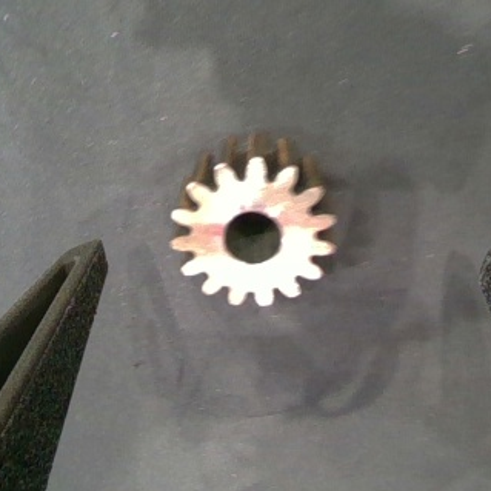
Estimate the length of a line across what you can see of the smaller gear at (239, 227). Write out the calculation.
Real span ≈ 3.7 cm
Edge pixels: (183, 250), (320, 196)
Span in the image = sqrt((320 - 183)^2 + (250 - 196)^2) = 147 px
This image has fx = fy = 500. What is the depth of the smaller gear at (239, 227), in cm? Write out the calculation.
Depth = focal length * real span / span in the image = 500 * 3.7 / 147 = 12.6 cm
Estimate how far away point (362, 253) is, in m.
0.158
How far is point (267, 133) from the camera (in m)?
0.138
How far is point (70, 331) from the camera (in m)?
0.104
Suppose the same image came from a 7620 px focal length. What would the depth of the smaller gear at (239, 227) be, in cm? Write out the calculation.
Depth = focal length * real span / span in the image = 7620 * 3.7 / 147 = 191.8 cm
